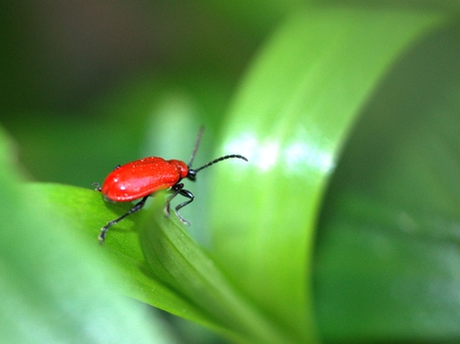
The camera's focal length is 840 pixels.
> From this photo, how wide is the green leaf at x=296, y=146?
0.008 m.
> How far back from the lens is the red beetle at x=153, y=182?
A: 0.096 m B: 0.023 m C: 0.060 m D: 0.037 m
C
